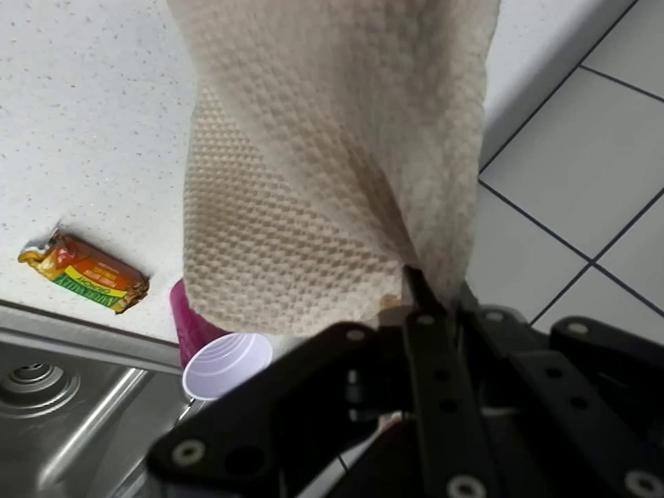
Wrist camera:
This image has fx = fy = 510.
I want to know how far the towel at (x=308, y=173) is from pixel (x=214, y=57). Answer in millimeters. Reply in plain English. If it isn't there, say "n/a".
Estimated: 50 mm.
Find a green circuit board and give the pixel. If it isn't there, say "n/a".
n/a
